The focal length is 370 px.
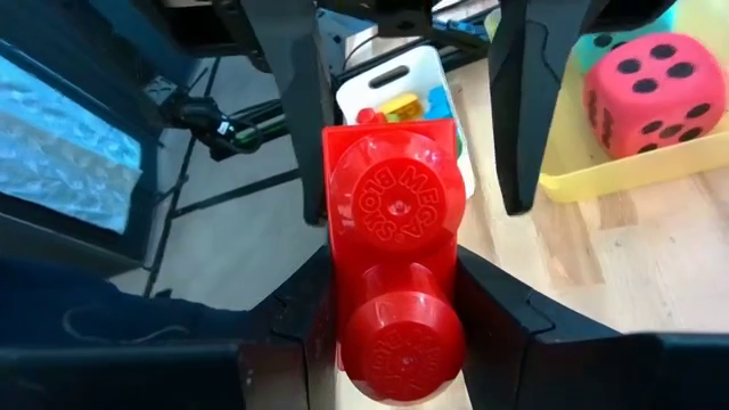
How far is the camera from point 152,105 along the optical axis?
0.56m

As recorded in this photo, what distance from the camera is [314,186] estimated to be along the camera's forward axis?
10.4 cm

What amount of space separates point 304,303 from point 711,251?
0.37 m

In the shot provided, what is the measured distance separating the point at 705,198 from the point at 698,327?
111mm

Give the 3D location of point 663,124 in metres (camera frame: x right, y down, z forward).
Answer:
(0.249, -0.064, 0.304)

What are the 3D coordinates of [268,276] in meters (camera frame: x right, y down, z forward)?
(-0.417, 0.325, 1.646)

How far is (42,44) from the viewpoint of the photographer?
216.2 cm

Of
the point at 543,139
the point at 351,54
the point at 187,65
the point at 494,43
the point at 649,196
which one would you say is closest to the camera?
the point at 543,139

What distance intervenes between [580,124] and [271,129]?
47.3 centimetres

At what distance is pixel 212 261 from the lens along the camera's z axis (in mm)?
1872

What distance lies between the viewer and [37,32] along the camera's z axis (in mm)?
2164

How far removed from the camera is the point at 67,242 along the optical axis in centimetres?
177.4

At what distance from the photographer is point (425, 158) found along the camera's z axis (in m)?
0.07

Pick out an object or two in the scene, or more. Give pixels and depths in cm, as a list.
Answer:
- pink die (649, 92): 29.6 cm

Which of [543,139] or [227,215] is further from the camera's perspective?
[227,215]

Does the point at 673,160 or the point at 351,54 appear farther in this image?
the point at 351,54

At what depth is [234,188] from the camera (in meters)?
2.08

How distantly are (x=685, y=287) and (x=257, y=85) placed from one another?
101.36 inches
